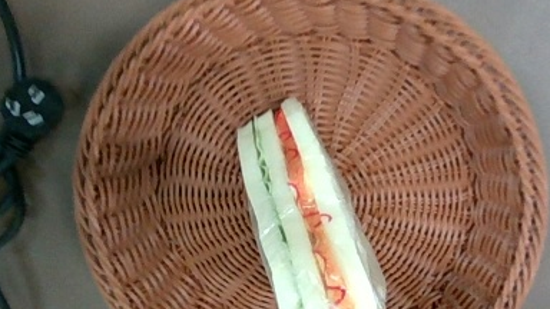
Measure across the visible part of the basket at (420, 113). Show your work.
Real size ≈ 28.7 cm
Edges: (76, 192), (546, 192)
Size in pixels = 546 - 76 = 470 px
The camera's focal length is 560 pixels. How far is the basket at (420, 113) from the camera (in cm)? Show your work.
Depth = focal length × real size / size in pixels = 560 × 28.7 / 470 = 34.2 cm
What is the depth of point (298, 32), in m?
0.356
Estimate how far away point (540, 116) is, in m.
0.380
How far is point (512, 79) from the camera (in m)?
0.317
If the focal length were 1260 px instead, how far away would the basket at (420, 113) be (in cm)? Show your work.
Depth = focal length × real size / size in pixels = 1260 × 28.7 / 470 = 76.9 cm
